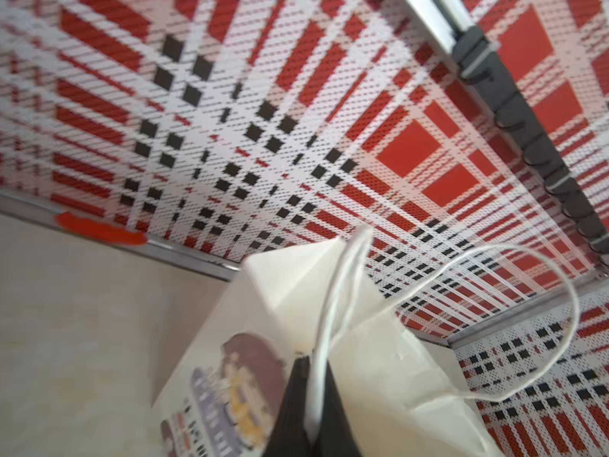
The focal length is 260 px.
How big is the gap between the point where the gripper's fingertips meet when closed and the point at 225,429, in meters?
0.14

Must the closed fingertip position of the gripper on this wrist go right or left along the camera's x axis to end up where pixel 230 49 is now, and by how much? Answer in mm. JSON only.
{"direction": "left", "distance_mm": 80}

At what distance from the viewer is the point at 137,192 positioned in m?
0.40

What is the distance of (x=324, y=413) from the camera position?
0.07 metres

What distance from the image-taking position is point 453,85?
12.12 inches

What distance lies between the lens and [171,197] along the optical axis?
0.41 meters

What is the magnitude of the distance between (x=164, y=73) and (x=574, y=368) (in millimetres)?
1024

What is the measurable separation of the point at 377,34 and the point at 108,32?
0.886 feet

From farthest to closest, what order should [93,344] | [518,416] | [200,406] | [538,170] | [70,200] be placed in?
[518,416], [70,200], [538,170], [93,344], [200,406]

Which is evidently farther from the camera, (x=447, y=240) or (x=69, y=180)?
(x=447, y=240)

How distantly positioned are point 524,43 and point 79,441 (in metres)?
0.61

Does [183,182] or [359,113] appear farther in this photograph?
[183,182]

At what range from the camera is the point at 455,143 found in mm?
367

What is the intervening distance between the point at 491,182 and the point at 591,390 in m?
0.59

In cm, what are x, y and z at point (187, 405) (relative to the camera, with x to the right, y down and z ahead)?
(-10.5, 14.9, 23.6)

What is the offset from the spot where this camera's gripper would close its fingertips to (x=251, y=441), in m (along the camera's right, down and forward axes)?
(-0.036, 0.078, 0.073)

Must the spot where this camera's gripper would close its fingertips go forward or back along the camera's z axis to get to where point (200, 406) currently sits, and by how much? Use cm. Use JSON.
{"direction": "forward", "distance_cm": 12.3}

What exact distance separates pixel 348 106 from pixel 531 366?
846 mm

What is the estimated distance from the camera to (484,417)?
74.1 centimetres

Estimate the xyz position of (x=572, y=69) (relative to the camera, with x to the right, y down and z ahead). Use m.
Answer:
(0.323, -0.179, 0.298)

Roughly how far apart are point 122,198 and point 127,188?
24 mm

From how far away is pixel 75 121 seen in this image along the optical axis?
0.31m

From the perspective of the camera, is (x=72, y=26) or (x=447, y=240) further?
(x=447, y=240)

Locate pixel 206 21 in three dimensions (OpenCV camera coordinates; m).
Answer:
(-0.096, -0.190, 0.252)

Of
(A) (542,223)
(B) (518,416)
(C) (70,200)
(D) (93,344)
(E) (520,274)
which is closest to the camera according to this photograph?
(D) (93,344)

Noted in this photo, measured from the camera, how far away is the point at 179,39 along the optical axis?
0.26m

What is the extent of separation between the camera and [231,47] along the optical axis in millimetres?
269
